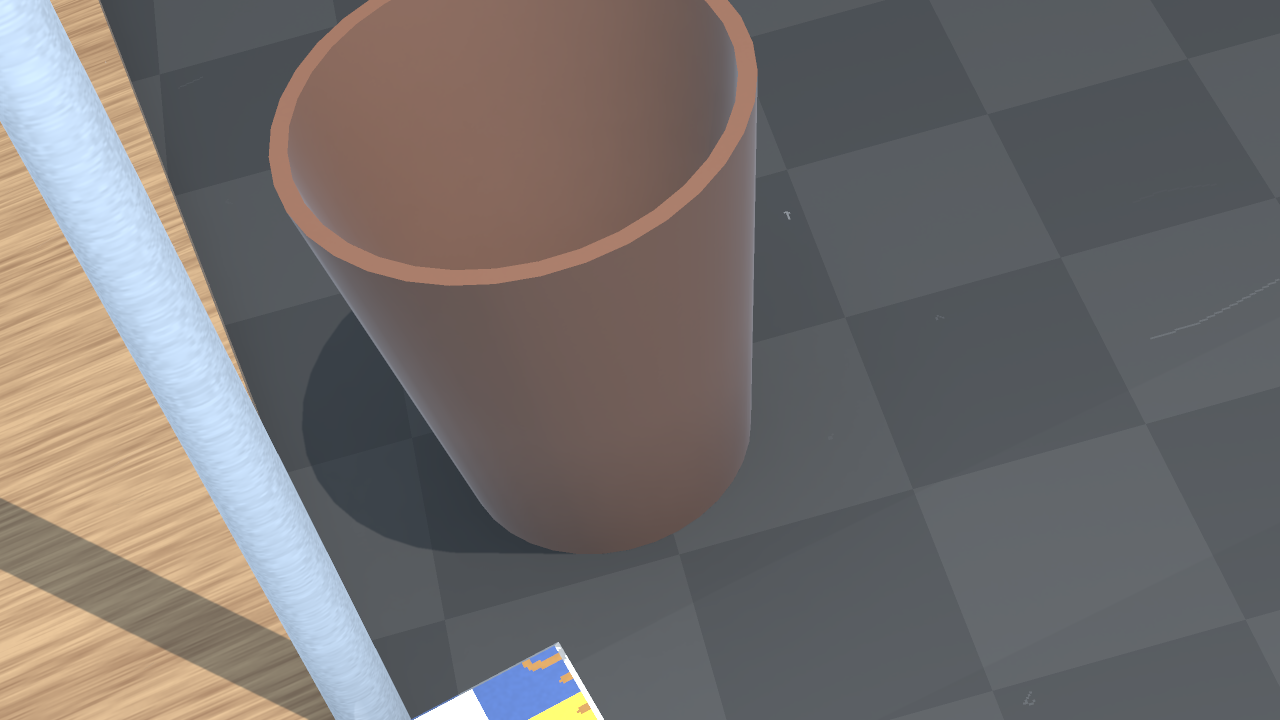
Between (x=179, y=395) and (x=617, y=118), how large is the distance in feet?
0.378

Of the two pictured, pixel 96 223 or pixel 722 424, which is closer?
pixel 96 223

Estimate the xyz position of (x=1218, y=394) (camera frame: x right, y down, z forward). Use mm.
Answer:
(103, 6, 352)

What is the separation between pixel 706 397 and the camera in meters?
0.327

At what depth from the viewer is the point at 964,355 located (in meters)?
0.367

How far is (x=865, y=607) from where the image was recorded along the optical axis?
336 millimetres

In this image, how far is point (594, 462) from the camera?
0.325 m

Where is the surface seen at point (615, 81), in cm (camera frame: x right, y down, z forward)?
(-0.4, -4.8, 34.2)

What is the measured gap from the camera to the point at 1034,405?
35.7 centimetres

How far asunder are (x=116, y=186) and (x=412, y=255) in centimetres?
11.7

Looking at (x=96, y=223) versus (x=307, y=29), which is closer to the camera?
(x=96, y=223)

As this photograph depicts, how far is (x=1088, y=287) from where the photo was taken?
14.68 inches

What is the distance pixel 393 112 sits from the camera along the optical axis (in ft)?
1.103

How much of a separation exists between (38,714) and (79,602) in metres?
0.023

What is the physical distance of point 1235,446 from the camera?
34.4 cm

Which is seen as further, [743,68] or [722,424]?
[722,424]

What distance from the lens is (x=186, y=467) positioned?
37.4cm

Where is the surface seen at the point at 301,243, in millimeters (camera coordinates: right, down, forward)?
(-71, -24, 416)

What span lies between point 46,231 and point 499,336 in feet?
0.557

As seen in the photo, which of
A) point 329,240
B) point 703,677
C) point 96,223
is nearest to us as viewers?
point 96,223

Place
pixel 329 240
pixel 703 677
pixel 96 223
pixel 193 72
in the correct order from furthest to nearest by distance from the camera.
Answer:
pixel 193 72 > pixel 703 677 > pixel 329 240 > pixel 96 223

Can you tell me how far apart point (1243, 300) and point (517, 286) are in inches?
6.02

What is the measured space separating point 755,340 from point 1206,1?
12.7 centimetres
